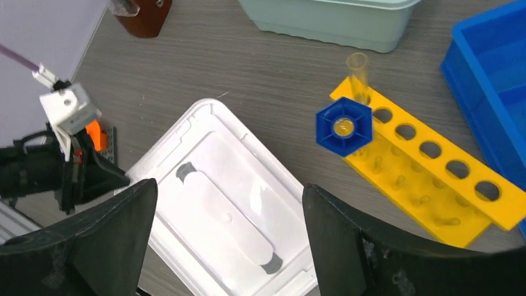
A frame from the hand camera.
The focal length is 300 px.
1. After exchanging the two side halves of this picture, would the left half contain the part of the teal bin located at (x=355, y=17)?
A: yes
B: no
A
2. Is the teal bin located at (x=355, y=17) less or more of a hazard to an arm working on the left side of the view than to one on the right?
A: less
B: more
A
